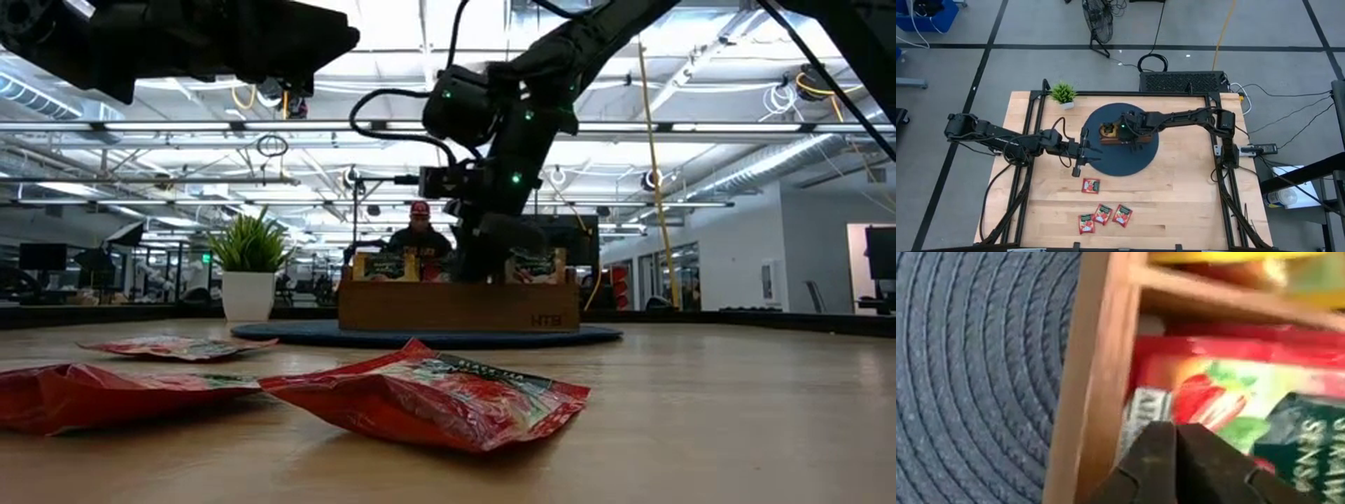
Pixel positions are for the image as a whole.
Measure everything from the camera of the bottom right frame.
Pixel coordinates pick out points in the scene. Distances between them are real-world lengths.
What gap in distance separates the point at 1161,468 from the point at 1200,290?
0.046 meters

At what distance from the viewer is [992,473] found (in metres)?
0.131

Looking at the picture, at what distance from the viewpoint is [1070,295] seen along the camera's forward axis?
0.134 m

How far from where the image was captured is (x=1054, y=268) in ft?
0.436

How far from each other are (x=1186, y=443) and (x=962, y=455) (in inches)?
2.90

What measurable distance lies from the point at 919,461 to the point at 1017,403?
0.032 m

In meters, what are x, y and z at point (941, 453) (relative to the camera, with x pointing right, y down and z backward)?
(-0.053, 0.022, -0.127)

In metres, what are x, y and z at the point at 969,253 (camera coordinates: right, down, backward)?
(-0.046, -0.037, -0.126)

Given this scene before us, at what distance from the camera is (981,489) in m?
0.130

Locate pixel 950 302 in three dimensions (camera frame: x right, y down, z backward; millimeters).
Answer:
(-50, -23, -126)

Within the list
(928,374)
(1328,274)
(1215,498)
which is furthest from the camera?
(928,374)

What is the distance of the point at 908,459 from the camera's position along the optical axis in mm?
125

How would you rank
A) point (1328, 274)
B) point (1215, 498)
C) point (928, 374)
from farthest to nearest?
point (928, 374), point (1328, 274), point (1215, 498)

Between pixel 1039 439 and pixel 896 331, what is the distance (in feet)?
0.172

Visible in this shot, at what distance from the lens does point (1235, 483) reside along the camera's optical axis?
0.070 meters

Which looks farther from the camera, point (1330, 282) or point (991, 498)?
point (991, 498)

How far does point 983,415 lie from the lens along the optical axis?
0.130 metres

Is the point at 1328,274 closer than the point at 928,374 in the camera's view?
Yes

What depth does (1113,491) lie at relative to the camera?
0.067 metres

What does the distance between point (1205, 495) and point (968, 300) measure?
91 mm

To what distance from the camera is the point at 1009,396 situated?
13.1cm
